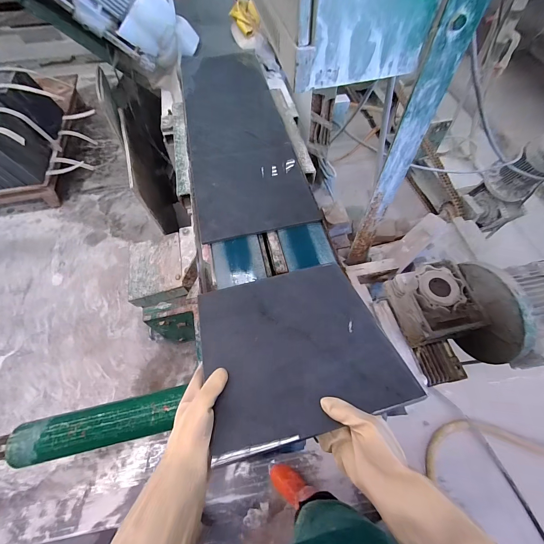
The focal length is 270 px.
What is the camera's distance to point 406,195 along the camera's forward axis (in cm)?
152.5

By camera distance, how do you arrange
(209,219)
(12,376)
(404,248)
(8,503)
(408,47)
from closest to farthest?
(408,47), (209,219), (404,248), (8,503), (12,376)

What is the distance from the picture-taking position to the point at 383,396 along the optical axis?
38.6 centimetres

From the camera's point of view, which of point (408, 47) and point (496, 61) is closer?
point (408, 47)

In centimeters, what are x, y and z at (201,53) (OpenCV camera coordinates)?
(-27.8, -86.3, 108.0)

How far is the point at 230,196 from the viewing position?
2.379 feet

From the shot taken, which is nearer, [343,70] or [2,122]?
[343,70]

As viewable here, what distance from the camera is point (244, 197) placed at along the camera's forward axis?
726mm

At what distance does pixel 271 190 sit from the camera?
0.735 meters

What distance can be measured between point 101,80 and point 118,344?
1142 millimetres

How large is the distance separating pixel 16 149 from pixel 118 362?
116.2 centimetres

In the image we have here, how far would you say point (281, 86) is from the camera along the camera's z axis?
3.591 ft

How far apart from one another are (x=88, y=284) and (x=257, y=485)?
49.59 inches

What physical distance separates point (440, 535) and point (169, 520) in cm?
27.8

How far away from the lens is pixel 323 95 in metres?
0.710

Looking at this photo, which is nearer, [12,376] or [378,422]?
[378,422]

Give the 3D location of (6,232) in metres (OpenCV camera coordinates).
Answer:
(-1.531, -0.225, 1.577)

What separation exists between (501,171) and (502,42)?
753 millimetres

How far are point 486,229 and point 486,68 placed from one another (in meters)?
0.881

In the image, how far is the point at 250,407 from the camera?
0.395 metres

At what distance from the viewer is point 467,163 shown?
178.3 centimetres

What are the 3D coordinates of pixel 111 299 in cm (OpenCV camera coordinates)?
(-83.7, 14.5, 142.6)

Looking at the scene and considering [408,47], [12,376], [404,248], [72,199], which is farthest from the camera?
[72,199]
